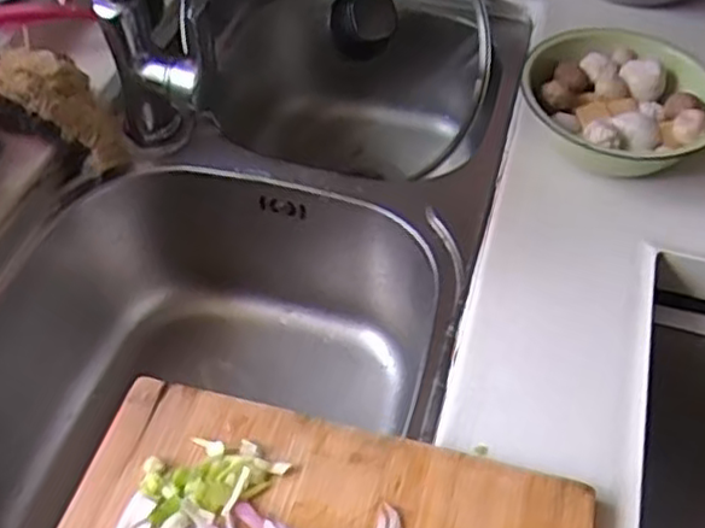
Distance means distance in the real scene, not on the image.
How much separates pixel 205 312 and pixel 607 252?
41.2 cm

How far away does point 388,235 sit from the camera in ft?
2.361

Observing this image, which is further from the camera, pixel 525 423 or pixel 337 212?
pixel 337 212

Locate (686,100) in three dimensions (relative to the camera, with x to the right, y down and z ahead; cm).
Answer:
(28.8, -14.1, 67.2)

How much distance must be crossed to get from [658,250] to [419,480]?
0.287 meters

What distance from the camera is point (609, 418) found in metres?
0.532

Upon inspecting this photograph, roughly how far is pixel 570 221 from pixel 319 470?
0.296 m

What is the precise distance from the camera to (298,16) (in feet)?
3.101

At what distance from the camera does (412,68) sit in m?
0.934

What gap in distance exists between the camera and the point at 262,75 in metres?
0.931

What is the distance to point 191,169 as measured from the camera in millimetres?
741

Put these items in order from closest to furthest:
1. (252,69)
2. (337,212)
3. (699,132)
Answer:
(699,132) → (337,212) → (252,69)

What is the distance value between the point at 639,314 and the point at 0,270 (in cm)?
49.6

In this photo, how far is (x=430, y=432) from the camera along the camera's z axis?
57.6 centimetres

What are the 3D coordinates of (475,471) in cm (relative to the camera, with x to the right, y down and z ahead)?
(7.5, 12.8, 48.6)

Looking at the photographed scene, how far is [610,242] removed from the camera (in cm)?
62.9

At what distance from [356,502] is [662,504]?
11.33 inches

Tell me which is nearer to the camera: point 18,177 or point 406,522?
point 406,522

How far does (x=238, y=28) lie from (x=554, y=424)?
57.7 centimetres

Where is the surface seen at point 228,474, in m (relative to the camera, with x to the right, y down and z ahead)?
(-0.073, 0.125, 0.478)

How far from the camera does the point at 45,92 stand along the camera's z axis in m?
0.675

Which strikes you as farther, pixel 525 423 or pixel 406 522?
pixel 525 423

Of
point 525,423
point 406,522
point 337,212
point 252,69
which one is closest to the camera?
point 406,522
